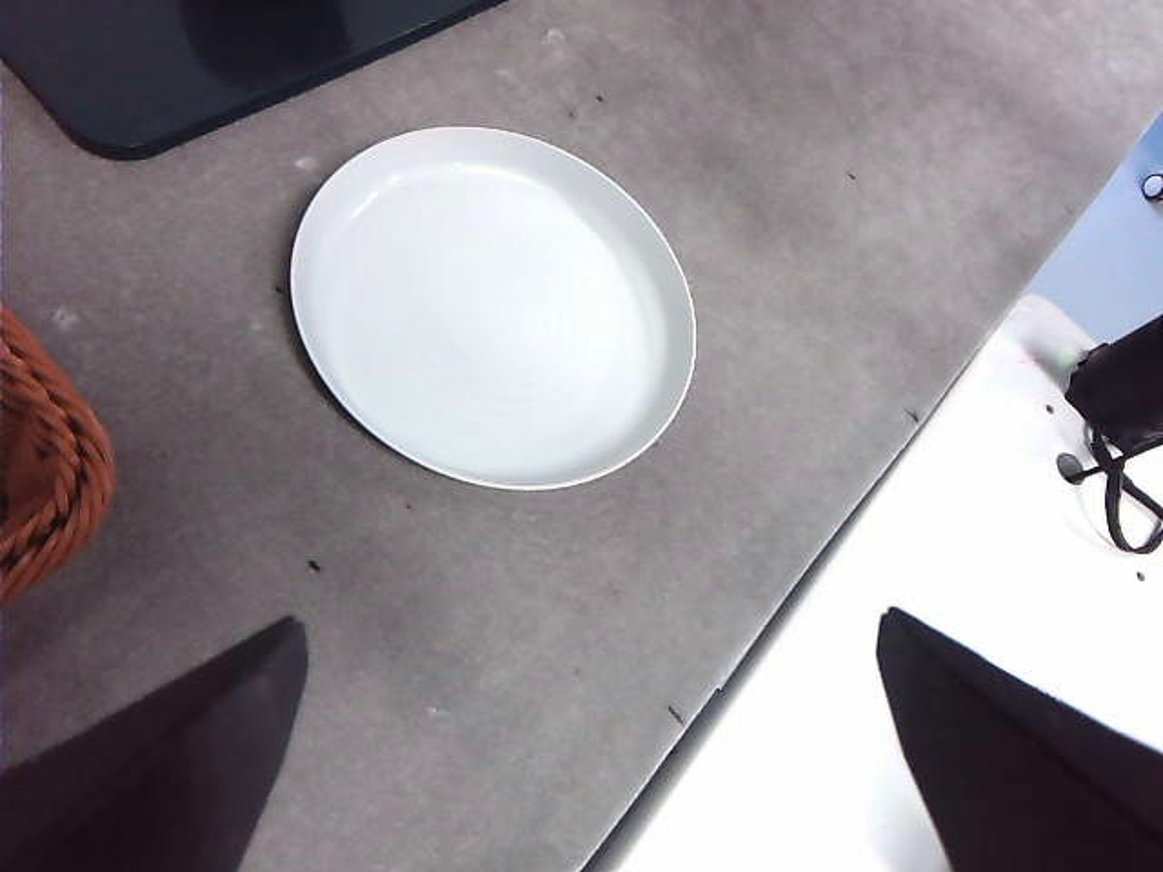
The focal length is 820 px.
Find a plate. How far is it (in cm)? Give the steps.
Position in the image: (495, 309)
Endpoints: (305, 214), (681, 402)
Span in pixels = sqrt((681 - 305)^2 + (402 - 214)^2) = 420 px
Physical span ≈ 18.8 cm
Depth = focal length * physical span / span in pixels = 820 * 18.8 / 420 = 36.7 cm
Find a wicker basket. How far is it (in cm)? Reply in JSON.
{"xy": [55, 444], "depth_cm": 24.5}
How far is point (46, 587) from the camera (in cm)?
28.6
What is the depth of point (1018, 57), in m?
0.639
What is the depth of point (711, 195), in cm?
47.0
